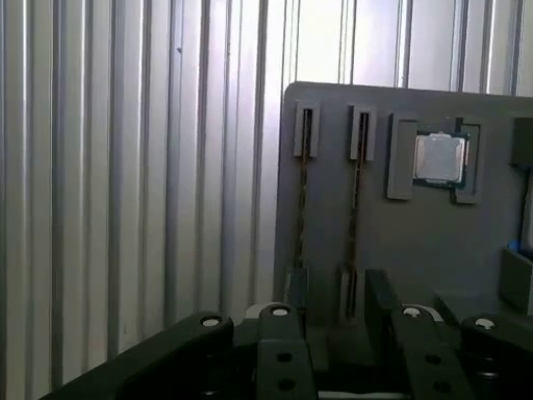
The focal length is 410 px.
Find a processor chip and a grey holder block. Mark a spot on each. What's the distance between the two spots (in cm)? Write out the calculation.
Processor chip: pixel (439, 157), depth: about 27.5 cm
Grey holder block: pixel (467, 196), depth: about 27.6 cm
Gap in the image plane: about 3.2 cm
Depth gap = 27.6 - 27.5 = 0.1 cm
Straight-line distance = sqrt(gap in the image plane^2 + depth gap^2) = sqrt(3.2^2 + 0.1^2) = 3.2 cm
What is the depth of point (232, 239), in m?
0.29
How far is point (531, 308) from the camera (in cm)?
25.5
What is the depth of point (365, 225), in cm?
28.5
